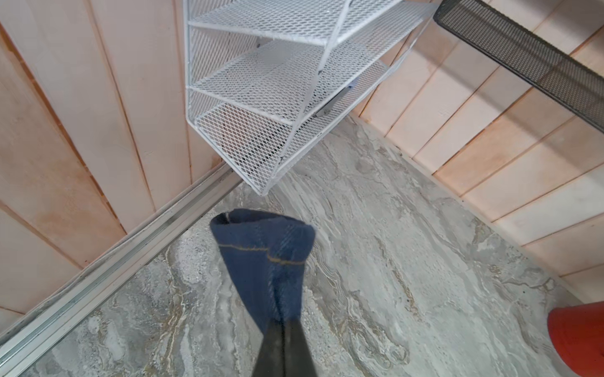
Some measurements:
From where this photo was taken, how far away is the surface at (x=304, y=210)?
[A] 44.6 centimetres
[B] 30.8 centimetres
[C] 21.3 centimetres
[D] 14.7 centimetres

A

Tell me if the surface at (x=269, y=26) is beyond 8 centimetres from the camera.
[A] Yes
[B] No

A

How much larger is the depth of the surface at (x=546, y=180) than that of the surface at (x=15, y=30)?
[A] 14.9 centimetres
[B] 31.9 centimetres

B

